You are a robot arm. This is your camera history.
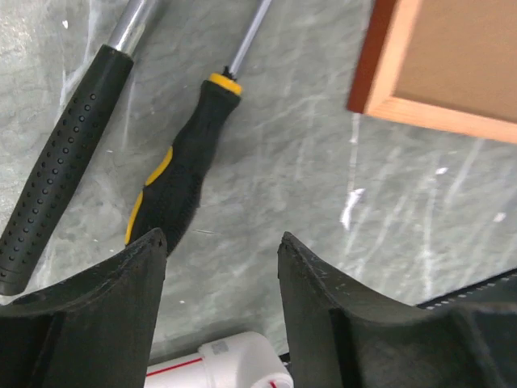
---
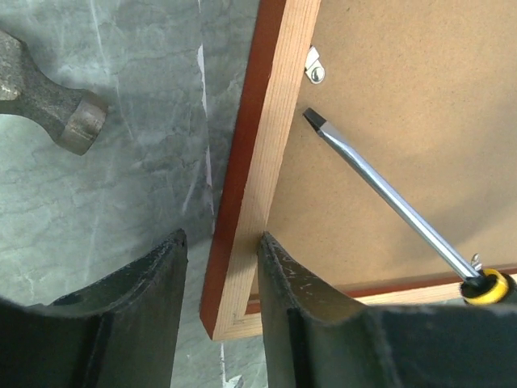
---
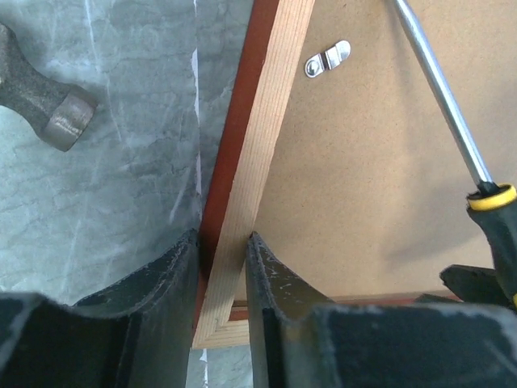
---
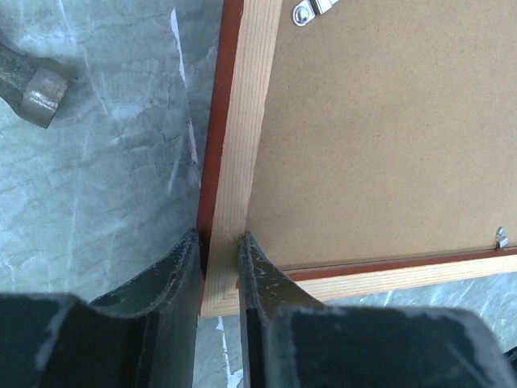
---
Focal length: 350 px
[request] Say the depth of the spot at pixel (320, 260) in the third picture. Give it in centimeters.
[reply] 18.2 centimeters
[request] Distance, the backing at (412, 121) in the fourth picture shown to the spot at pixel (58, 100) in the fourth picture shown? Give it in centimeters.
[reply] 15.5 centimeters
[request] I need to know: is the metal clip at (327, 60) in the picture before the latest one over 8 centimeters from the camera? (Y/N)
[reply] Y
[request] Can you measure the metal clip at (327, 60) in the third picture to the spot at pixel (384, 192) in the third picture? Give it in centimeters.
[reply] 8.1 centimeters
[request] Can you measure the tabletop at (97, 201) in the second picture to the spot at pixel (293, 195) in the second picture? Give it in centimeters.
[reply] 8.5 centimeters
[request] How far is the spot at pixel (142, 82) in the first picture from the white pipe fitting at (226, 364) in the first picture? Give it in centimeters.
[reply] 17.5 centimeters
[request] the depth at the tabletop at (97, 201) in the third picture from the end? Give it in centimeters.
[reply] 13.0 centimeters
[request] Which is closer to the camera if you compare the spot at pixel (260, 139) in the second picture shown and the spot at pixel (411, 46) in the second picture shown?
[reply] The spot at pixel (260, 139) in the second picture shown
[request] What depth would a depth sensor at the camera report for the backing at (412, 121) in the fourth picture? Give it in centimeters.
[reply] 17.6 centimeters
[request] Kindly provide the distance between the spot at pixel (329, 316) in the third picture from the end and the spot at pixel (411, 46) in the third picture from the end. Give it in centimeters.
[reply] 14.6 centimeters
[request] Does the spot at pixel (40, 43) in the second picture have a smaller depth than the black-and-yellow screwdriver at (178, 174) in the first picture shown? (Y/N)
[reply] Y
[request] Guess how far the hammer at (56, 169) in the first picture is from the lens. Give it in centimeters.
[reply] 14.7 centimeters
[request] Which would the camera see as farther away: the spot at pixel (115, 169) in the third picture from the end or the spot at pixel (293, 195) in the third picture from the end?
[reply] The spot at pixel (293, 195) in the third picture from the end
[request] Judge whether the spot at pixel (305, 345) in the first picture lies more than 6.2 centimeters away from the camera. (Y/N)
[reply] Y
